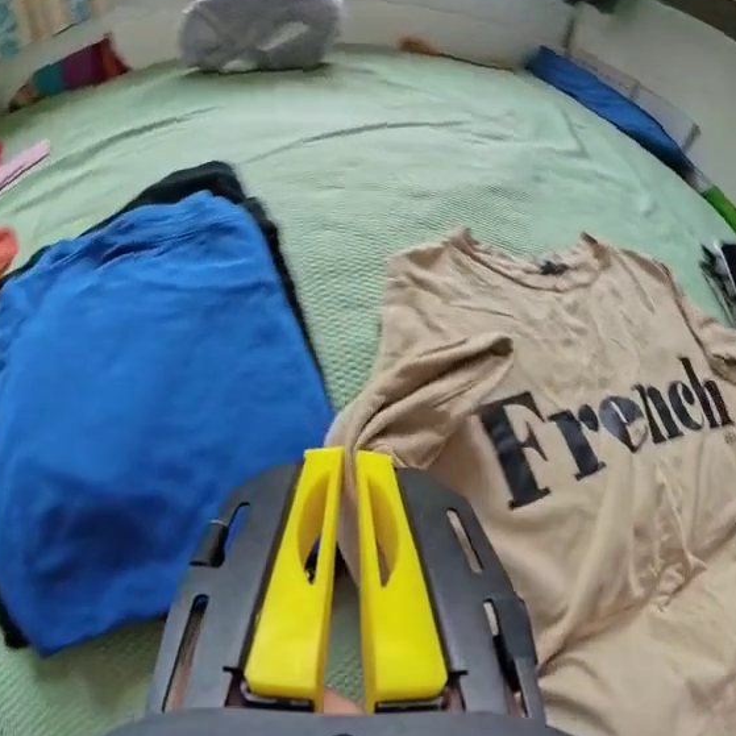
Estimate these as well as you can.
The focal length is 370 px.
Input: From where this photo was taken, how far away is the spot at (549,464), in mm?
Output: Looks like 302 millimetres.
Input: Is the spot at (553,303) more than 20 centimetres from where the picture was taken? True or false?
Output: True.
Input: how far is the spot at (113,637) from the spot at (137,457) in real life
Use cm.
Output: approx 15.1 centimetres
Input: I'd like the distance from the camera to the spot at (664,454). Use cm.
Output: The camera is 32.5 centimetres from the spot at (664,454).
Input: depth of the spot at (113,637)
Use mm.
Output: Maybe 184 millimetres.
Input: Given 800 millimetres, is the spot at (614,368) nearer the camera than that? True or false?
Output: True.
